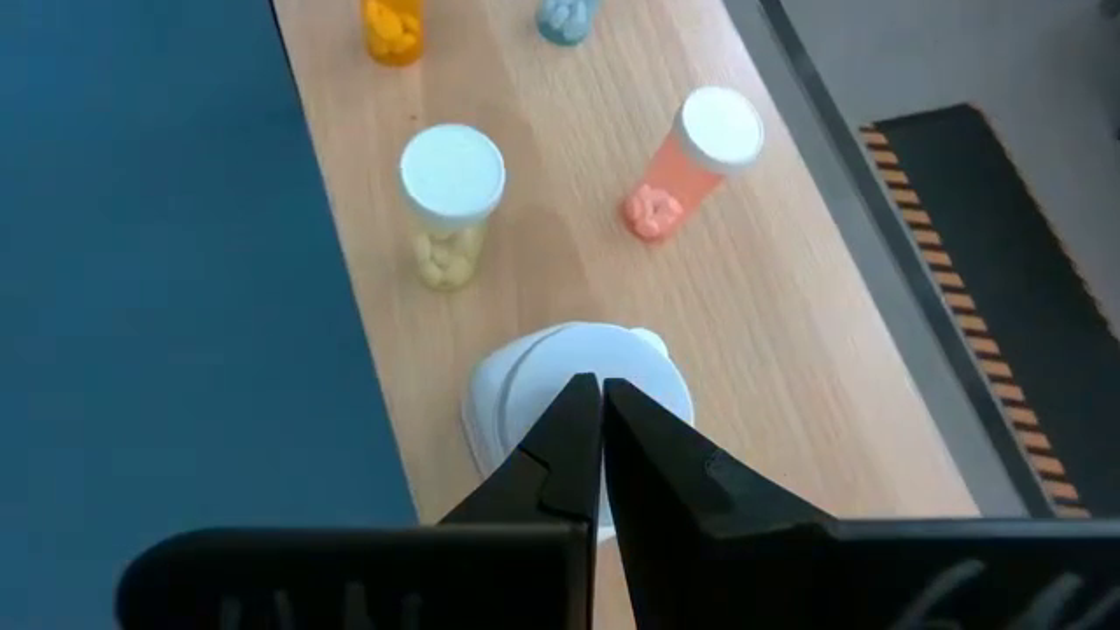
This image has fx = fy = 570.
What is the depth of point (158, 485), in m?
0.286
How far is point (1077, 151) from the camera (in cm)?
188.0
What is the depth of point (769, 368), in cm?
21.2
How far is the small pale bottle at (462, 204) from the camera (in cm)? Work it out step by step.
True size ≈ 2.1 cm
Opposite edges: (414, 211), (499, 200)
Apparent size = √((499 − 414)² + (211 − 200)²) = 86 px
Depth = focal length × true size ÷ apparent size = 570 × 2.1 ÷ 86 = 13.9 cm
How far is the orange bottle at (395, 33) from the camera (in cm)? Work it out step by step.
True size ≈ 2.1 cm
Opposite edges: (364, 33), (422, 33)
Apparent size = 422 − 364 = 58 px
Depth = focal length × true size ÷ apparent size = 570 × 2.1 ÷ 58 = 20.6 cm
